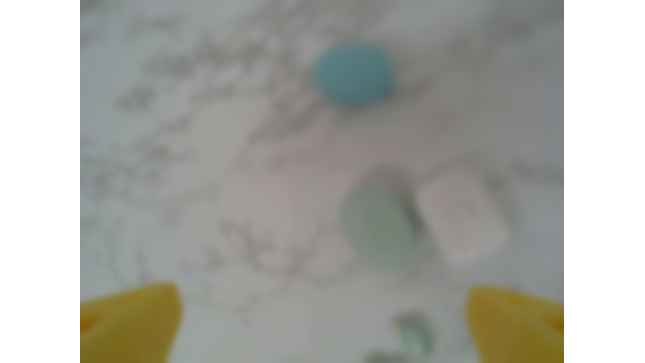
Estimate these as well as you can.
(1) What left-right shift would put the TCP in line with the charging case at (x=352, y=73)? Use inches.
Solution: 0.8 inches to the right.
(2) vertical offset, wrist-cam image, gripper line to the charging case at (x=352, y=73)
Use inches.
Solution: Looks like 2.0 inches up.
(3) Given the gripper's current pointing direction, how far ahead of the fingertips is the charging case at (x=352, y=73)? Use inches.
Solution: Approx. 6.5 inches.
